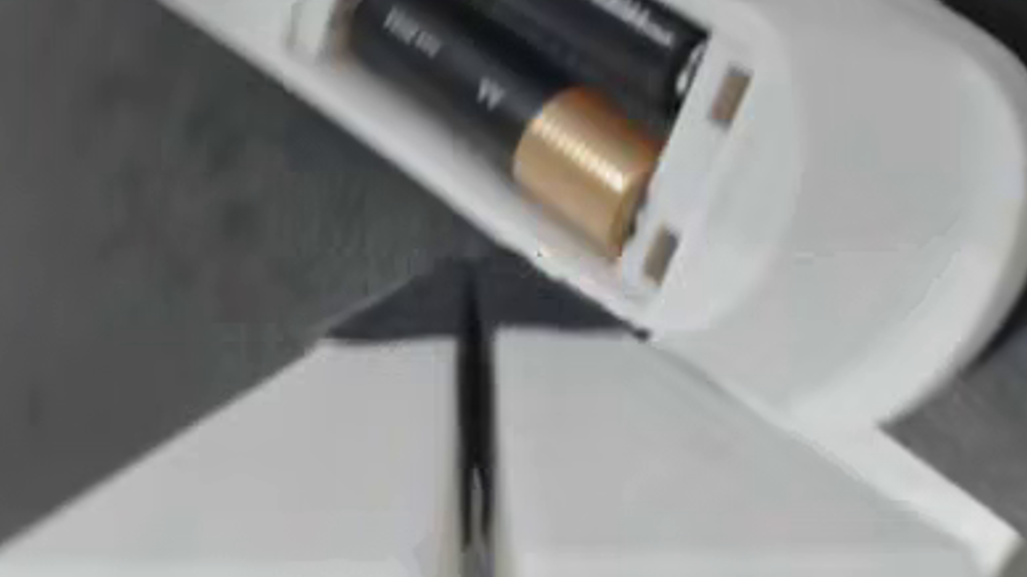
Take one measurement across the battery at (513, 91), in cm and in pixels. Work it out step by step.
True size ≈ 1.2 cm
Edges: (477, 138), (541, 56)
Apparent size = √((541 − 477)² + (138 − 56)²) = 104 px
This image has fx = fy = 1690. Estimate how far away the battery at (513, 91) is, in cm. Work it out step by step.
Depth = focal length × true size ÷ apparent size = 1690 × 1.2 ÷ 104 = 19.5 cm
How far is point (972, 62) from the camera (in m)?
0.165
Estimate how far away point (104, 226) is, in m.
0.288
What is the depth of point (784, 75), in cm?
16.5
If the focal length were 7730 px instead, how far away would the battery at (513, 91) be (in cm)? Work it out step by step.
Depth = focal length × true size ÷ apparent size = 7730 × 1.2 ÷ 104 = 89.2 cm
